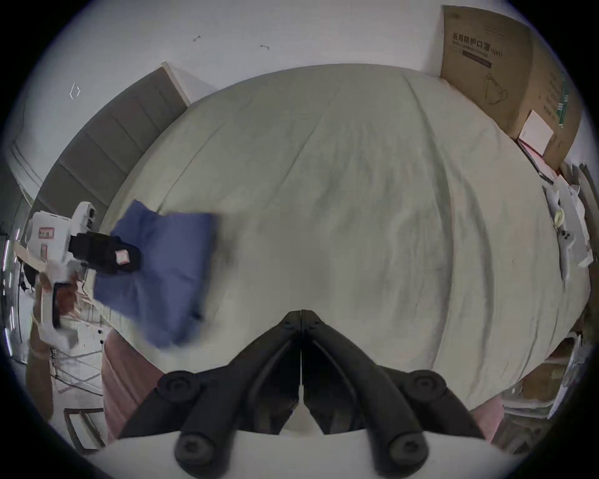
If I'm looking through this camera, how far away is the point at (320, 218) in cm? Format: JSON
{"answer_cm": 19.9}
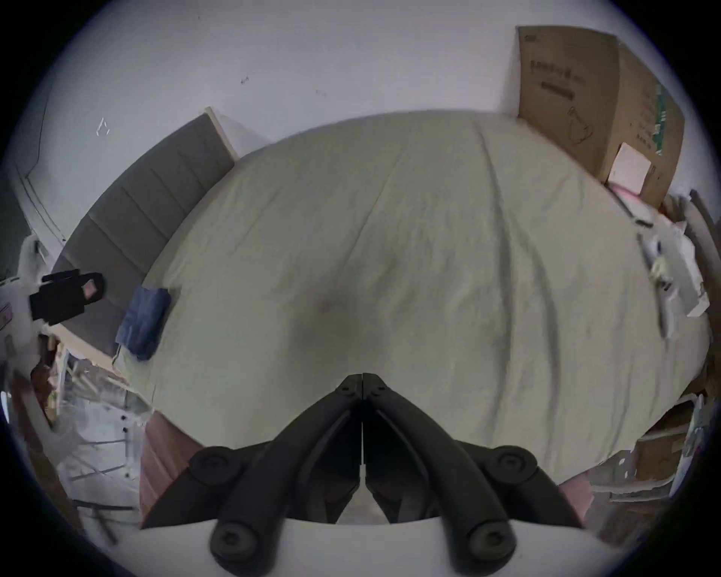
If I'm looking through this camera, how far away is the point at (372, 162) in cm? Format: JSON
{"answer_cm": 45.6}
